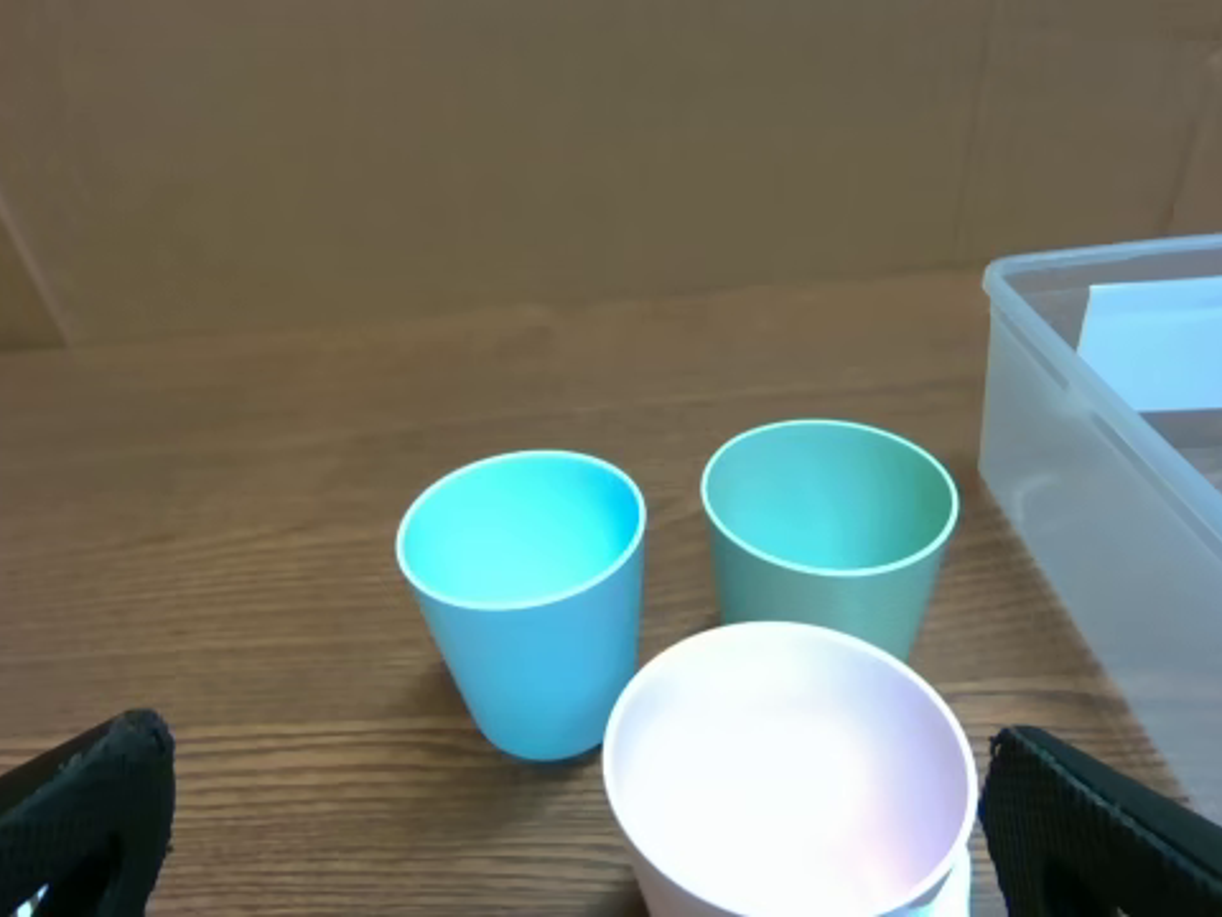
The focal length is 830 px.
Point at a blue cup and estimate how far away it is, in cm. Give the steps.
Pixel: (523, 531)
Endpoints: (521, 452), (521, 757)
Size in pixels = 757 − 452 = 305 px
Actual size ≈ 10.1 cm
Distance = focal length × actual size ÷ size in pixels = 830 × 10.1 ÷ 305 = 27.5 cm
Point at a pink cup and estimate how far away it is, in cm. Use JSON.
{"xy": [790, 760], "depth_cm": 22.0}
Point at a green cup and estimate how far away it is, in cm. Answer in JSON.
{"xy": [828, 497], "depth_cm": 29.3}
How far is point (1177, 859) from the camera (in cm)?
6.6
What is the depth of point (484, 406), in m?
0.48
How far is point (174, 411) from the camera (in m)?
0.52
